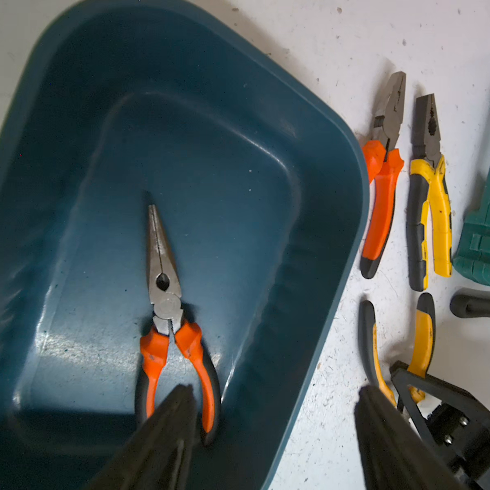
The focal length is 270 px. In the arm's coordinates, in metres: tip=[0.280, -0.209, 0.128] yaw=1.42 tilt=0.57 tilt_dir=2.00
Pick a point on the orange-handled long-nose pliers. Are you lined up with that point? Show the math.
Orange-handled long-nose pliers: at (164, 292)
Going straight down, the gripper lands at: (202, 294)
Offset right in the image: about -0.025 m
Offset up in the image: about 0.008 m
Image right, in the arm's axes = (cos(yaw), sin(yaw)) = (cos(1.42), sin(1.42)) = (0.150, 0.989)
Image up, in the arm's axes = (-sin(yaw), cos(yaw)) = (-0.989, 0.150)
Move = offset right * image right + offset up * image up = -0.025 * (0.150, 0.989) + 0.008 * (-0.989, 0.150) = (-0.012, -0.024) m
New position = tip + move = (0.280, -0.209) + (-0.012, -0.024) = (0.268, -0.233) m
Distance to move = sqrt((-0.012)^2 + (-0.024)^2) = 0.027 m
Lined up (within 0.02 m)? 0.027 >= 0.02, so no
